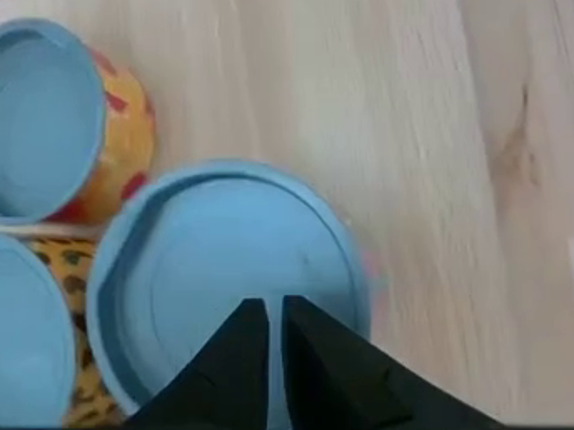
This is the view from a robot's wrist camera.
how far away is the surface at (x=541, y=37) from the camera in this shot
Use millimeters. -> Approx. 200 mm
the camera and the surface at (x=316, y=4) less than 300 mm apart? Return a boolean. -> True
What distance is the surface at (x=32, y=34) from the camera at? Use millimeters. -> Approx. 162 mm
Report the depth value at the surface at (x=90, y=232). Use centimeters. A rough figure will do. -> Approx. 18 cm
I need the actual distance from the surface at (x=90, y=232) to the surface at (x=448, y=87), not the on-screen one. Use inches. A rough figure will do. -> Approx. 5 in
